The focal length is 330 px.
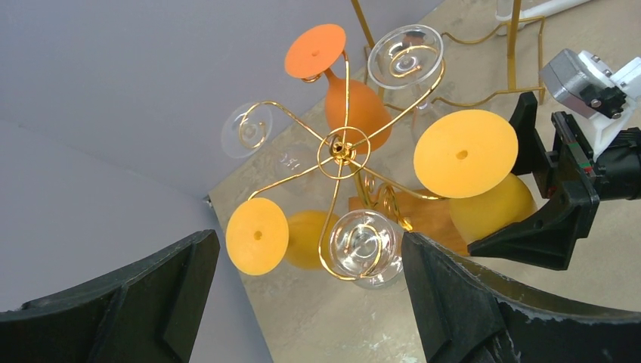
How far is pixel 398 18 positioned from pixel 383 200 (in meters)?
0.455

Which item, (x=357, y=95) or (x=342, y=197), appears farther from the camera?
(x=342, y=197)

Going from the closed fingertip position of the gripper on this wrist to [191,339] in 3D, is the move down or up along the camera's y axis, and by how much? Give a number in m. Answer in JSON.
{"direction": "down", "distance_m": 0.032}

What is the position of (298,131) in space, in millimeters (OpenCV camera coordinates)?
(-60, -122, 775)

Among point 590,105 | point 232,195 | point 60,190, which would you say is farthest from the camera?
point 232,195

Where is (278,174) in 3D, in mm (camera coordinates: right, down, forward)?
(-106, -20, 760)

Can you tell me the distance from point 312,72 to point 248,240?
0.190 m

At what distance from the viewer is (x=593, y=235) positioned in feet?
1.573

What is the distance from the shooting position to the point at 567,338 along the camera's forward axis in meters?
0.049

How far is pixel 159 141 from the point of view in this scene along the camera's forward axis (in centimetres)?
66.1

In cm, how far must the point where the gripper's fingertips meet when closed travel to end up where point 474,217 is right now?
21.2

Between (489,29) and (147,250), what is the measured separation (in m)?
0.784

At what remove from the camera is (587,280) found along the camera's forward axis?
18.36 inches

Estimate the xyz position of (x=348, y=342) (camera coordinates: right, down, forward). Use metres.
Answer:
(0.043, 0.282, 0.573)

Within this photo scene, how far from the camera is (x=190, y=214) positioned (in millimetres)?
760

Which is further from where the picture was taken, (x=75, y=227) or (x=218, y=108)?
(x=218, y=108)

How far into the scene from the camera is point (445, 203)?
56.6 centimetres

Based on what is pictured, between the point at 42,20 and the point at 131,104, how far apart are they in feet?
0.543

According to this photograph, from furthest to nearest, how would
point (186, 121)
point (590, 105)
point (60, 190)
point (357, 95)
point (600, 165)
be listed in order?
point (186, 121), point (60, 190), point (357, 95), point (600, 165), point (590, 105)

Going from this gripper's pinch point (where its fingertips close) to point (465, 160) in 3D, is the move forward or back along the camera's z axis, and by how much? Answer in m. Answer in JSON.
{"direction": "forward", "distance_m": 0.096}

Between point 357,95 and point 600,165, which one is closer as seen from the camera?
point 600,165

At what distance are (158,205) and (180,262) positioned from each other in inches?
25.70

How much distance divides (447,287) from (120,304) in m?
0.085

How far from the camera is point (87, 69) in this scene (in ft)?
1.655

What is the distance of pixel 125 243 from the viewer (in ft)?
1.791

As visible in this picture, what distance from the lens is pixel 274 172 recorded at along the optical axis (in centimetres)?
76.6

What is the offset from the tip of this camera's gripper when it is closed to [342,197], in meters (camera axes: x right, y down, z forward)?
(0.045, 0.006, 0.523)
